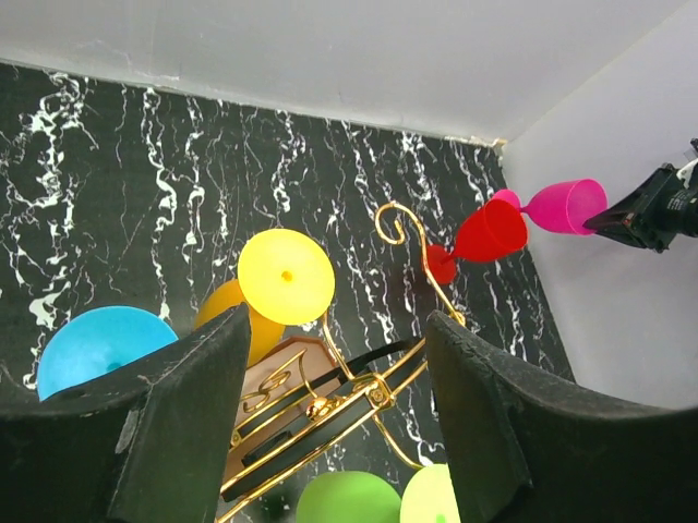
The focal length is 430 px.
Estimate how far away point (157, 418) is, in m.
0.08
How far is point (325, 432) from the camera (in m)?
0.27
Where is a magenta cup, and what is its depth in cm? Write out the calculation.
Pixel: (561, 209)
Opposite edges: (564, 182), (564, 232)
Apparent size = 232 - 182 = 50 px
Real size ≈ 7.4 cm
Distance = focal length * real size / apparent size = 430 * 7.4 / 50 = 63.6 cm
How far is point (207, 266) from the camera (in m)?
0.57
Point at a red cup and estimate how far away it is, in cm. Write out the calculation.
Pixel: (495, 231)
Opposite edges: (454, 250), (521, 216)
Apparent size = sqrt((521 - 454)^2 + (250 - 216)^2) = 75 px
Real size ≈ 11.1 cm
Distance = focal length * real size / apparent size = 430 * 11.1 / 75 = 63.6 cm
